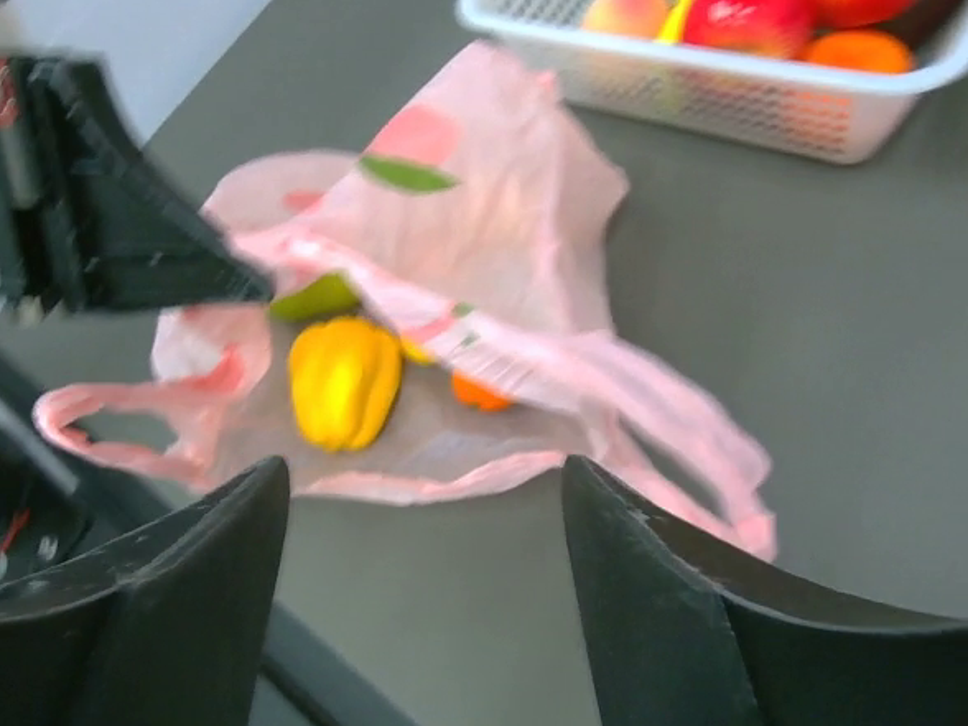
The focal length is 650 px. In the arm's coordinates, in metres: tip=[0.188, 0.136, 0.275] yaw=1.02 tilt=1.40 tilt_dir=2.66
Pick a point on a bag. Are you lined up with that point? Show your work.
Bag: pixel (465, 226)
Spot straight below the gripper: (581, 632)
Gap right in the image ~ -0.019 m
Gap up in the image ~ 0.174 m
Image right, in the arm's axes = (cos(yaw), sin(yaw)) = (cos(1.02), sin(1.02)) = (0.523, 0.852)
Image up, in the arm's axes = (-sin(yaw), cos(yaw)) = (-0.852, 0.523)
Move = gap right * image right + gap up * image up = -0.019 * (0.523, 0.852) + 0.174 * (-0.852, 0.523) = (-0.158, 0.075) m
Goal = tip + move = (0.188, 0.136) + (-0.158, 0.075) = (0.030, 0.211) m
Length of the move = sqrt((-0.158)**2 + 0.075**2) = 0.175 m
Lined up (within 0.02 m)? 0.175 >= 0.02, so no
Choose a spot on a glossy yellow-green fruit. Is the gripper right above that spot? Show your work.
Glossy yellow-green fruit: pixel (326, 297)
Spot straight below the gripper: (581, 632)
Gap right in the image ~ -0.171 m
Gap up in the image ~ 0.256 m
Image right, in the arm's axes = (cos(yaw), sin(yaw)) = (cos(1.02), sin(1.02)) = (0.523, 0.852)
Image up, in the arm's axes = (-sin(yaw), cos(yaw)) = (-0.852, 0.523)
Move = gap right * image right + gap up * image up = -0.171 * (0.523, 0.852) + 0.256 * (-0.852, 0.523) = (-0.308, -0.012) m
Goal = tip + move = (0.188, 0.136) + (-0.308, -0.012) = (-0.120, 0.124) m
Length of the move = sqrt((-0.308)**2 + (-0.012)**2) = 0.308 m
Lined up (within 0.02 m)? 0.308 >= 0.02, so no
